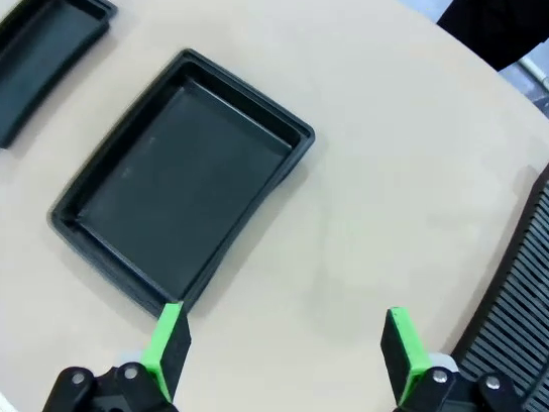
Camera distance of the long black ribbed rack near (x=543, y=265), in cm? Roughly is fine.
28 centimeters

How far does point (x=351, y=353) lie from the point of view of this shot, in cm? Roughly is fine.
28 centimeters

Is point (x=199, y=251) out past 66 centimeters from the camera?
No

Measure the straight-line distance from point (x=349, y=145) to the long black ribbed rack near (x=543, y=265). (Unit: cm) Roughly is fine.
23 centimeters

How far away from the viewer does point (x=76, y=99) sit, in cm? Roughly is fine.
31 centimeters

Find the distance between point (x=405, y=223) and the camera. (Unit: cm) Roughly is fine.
30 centimeters

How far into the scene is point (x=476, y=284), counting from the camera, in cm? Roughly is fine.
29 centimeters

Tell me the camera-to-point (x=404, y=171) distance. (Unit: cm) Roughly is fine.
31 centimeters

